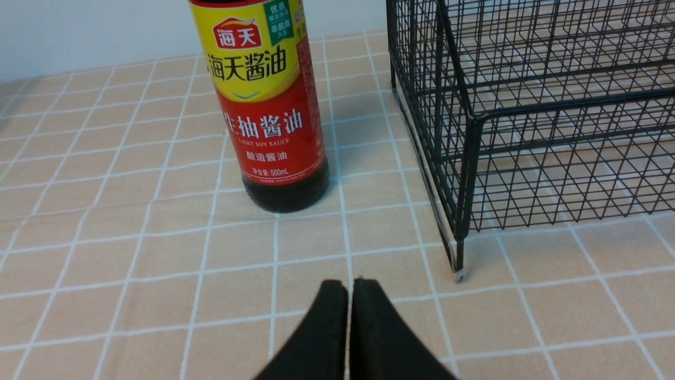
The range from the camera to the spot at pixel x=646, y=279 is 272 mm.
The distance separating the spot at pixel x=327, y=260 and the spot at pixel x=408, y=317 is roughly 66 mm.
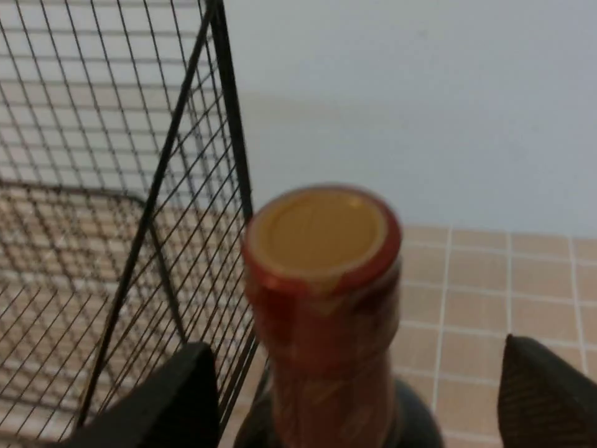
The range from the camera to the spot at pixel x=203, y=20 is 243 mm.
The distance separating the spot at pixel x=96, y=150 and the spot at pixel x=466, y=191 is roughly 326 mm.
